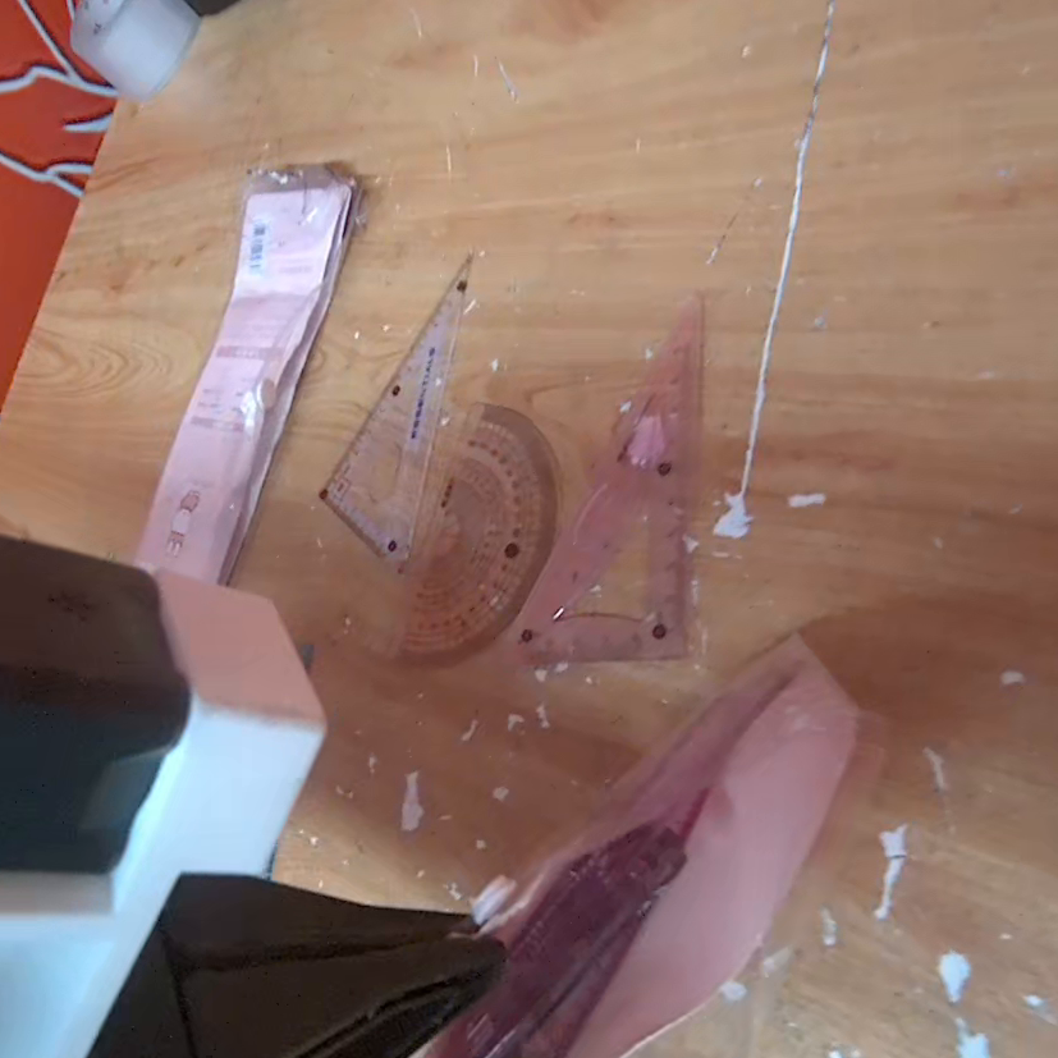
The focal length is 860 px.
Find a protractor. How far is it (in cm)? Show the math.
Position in the image: (485, 557)
Opposite edges: (437, 664), (534, 425)
Size in the image = sqrt((534 - 437)^2 + (664 - 425)^2) = 258 px
Real size: about 9.0 cm
Distance = focal length * real size / size in the image = 860 * 9.0 / 258 = 30.0 cm
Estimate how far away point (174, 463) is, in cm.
45.0
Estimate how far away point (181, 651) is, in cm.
12.0
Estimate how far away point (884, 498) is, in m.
0.236
